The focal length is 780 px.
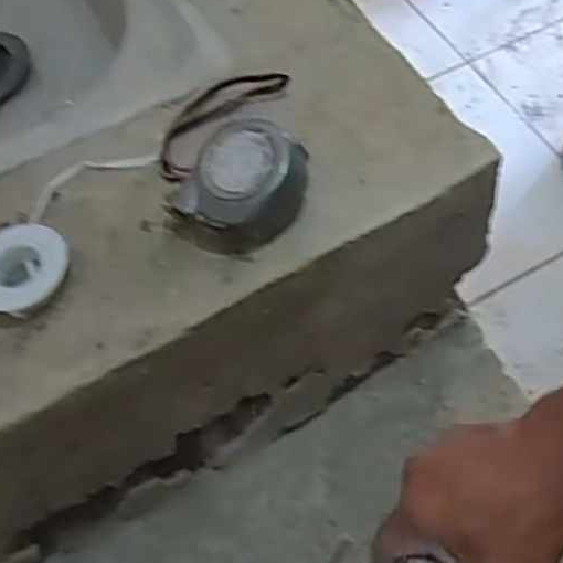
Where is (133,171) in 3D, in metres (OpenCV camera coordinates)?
(-0.088, -0.067, 0.467)

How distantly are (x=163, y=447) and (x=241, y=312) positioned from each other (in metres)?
0.12

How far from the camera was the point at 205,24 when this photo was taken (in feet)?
1.74

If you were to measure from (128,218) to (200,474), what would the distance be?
0.637ft

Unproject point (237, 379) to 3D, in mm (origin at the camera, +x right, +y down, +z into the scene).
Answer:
(-24, 55, 471)

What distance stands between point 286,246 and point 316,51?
0.521 feet

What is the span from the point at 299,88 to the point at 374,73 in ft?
0.17

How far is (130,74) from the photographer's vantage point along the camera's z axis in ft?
1.70

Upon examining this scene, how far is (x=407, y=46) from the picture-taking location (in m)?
1.77

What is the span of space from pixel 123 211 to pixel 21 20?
0.39 metres

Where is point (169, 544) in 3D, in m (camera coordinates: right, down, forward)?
(-0.070, 0.164, 0.537)

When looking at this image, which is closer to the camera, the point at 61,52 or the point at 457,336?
the point at 457,336

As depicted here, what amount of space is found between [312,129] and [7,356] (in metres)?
0.21

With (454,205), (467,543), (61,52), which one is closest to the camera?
(467,543)

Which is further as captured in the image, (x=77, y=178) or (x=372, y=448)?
(x=372, y=448)

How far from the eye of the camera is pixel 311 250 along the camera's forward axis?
1.383 ft

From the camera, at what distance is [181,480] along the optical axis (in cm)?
52.8

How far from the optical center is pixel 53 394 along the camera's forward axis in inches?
15.73

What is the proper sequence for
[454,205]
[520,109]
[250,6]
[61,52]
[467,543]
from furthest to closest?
1. [520,109]
2. [61,52]
3. [250,6]
4. [454,205]
5. [467,543]

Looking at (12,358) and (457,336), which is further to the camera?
(457,336)

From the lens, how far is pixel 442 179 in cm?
43.7

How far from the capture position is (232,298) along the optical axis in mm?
413

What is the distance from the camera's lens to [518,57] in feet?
5.59
